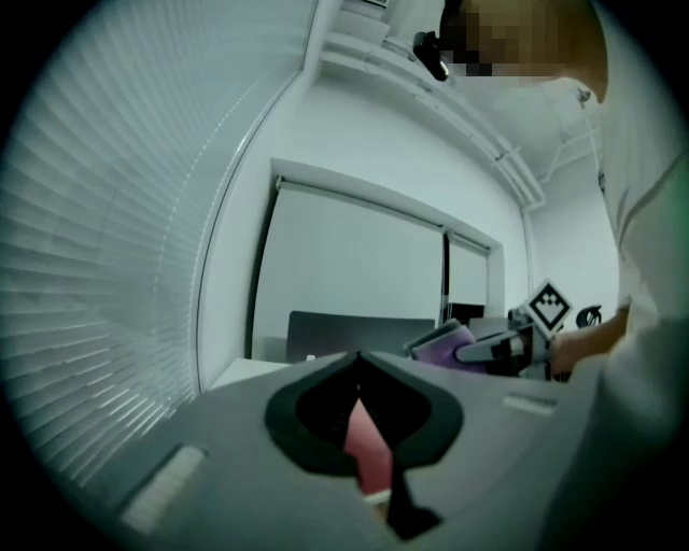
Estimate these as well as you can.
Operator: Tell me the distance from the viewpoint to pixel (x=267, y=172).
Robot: Depth: 80.0 cm.
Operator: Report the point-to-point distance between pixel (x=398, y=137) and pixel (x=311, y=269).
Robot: Around 130.1 cm, point to point.
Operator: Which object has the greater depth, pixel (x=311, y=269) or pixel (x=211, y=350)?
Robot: Pixel (x=311, y=269), I'd say.
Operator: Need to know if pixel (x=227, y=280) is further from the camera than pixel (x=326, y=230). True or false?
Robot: False.
